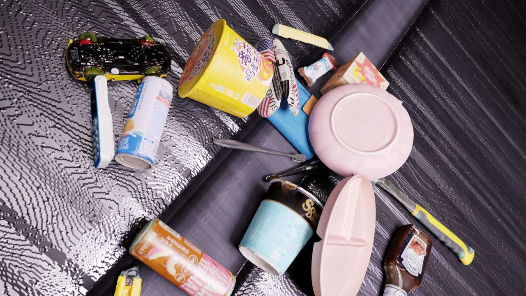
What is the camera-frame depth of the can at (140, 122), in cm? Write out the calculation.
Edge pixels: (159, 77), (131, 167)
Actual size across the view ≈ 14.1 cm
Apparent size = √((159 - 131)² + (167 - 77)²) = 94 px
Focal length ≈ 380 px
Distance from the camera = focal length · actual size / apparent size = 380 · 14.1 / 94 = 57.0 cm
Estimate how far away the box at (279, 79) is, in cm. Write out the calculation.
Edge pixels: (265, 37), (267, 117)
Actual size across the view ≈ 14.5 cm
Apparent size = √((267 - 265)² + (117 - 37)²) = 80 px
Distance from the camera = focal length · actual size / apparent size = 380 · 14.5 / 80 = 68.9 cm
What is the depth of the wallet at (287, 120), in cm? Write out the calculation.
Edge pixels: (273, 113), (313, 155)
Actual size across the view ≈ 11.2 cm
Apparent size = √((313 - 273)² + (155 - 113)²) = 58 px
Distance from the camera = focal length · actual size / apparent size = 380 · 11.2 / 58 = 73.4 cm
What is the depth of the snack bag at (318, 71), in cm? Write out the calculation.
Edge pixels: (303, 77), (333, 57)
Actual size across the view ≈ 7.6 cm
Apparent size = √((333 - 303)² + (77 - 57)²) = 36 px
Distance from the camera = focal length · actual size / apparent size = 380 · 7.6 / 36 = 80.2 cm
